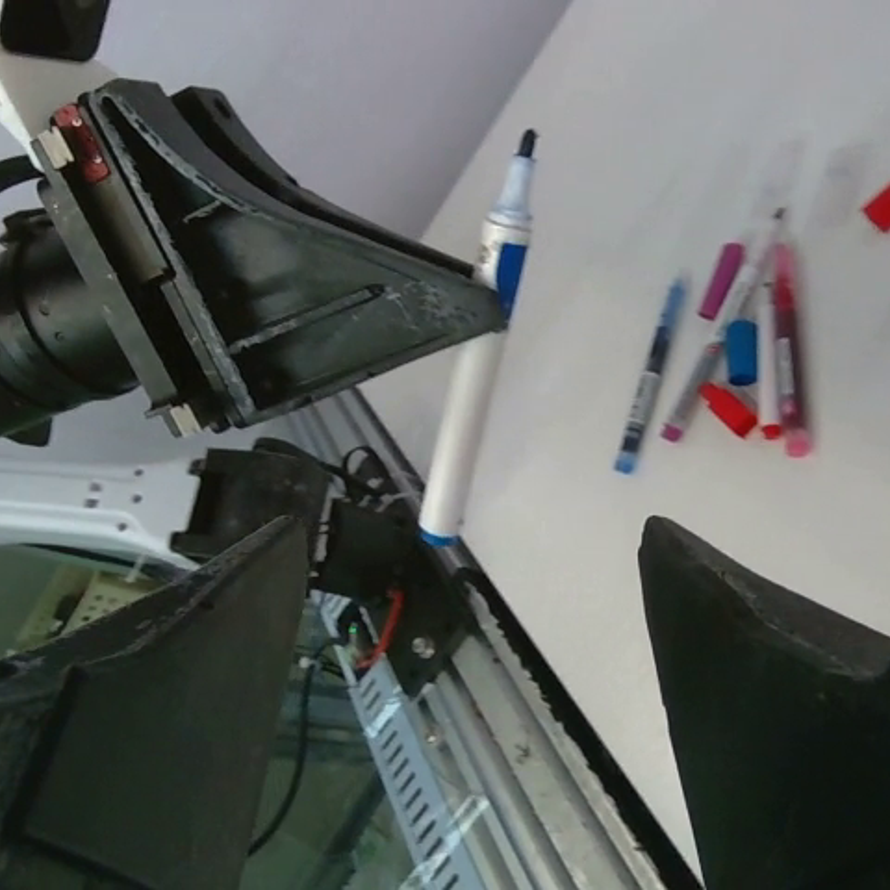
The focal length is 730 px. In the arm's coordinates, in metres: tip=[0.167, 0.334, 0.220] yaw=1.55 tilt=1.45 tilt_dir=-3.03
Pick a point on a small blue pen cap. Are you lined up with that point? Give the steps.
Small blue pen cap: at (740, 332)
Going straight down, the gripper lands at: (875, 666)
Offset right in the picture: about -0.019 m
Offset up in the picture: about 0.166 m
Picture right, in the arm's axes = (cos(yaw), sin(yaw)) = (cos(1.55), sin(1.55)) = (0.021, 1.000)
Picture up, in the arm's axes = (-sin(yaw), cos(yaw)) = (-1.000, 0.021)
Move = offset right * picture right + offset up * picture up = -0.019 * (0.021, 1.000) + 0.166 * (-1.000, 0.021) = (-0.166, -0.016) m
Goal = tip + move = (0.167, 0.334) + (-0.166, -0.016) = (0.001, 0.318) m
Distance to move = sqrt((-0.166)^2 + (-0.016)^2) = 0.167 m
Lined up (within 0.02 m)? 0.167 >= 0.02, so no
